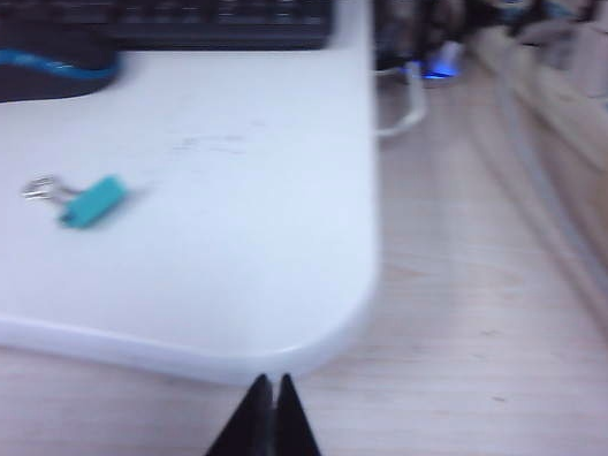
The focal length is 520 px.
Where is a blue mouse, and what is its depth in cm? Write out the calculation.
Pixel: (9, 61)
Endpoints: (31, 23), (37, 98)
Apparent size = √((37 - 31)² + (98 - 23)²) = 75 px
Actual size ≈ 4.4 cm
Distance = focal length · actual size / apparent size = 520 · 4.4 / 75 = 30.5 cm
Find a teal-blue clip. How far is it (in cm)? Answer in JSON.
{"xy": [88, 205], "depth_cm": 22.0}
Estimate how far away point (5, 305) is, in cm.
19.4
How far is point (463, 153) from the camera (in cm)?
36.4
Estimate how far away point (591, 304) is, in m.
0.263
